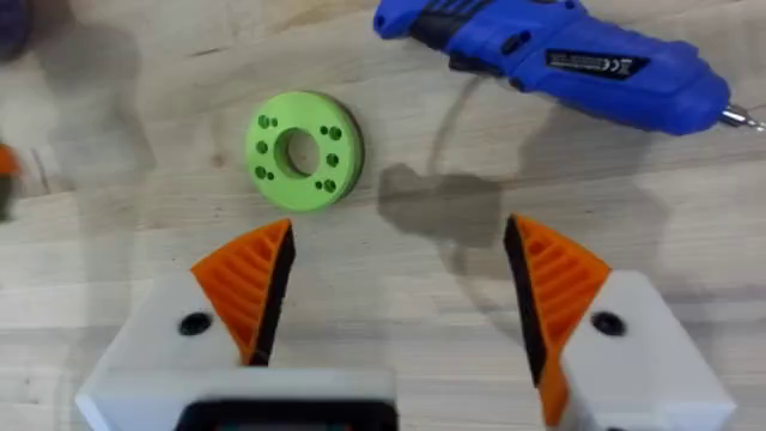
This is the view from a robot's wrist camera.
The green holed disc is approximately 3.6 inches in width.
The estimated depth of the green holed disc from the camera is 12.4 inches.
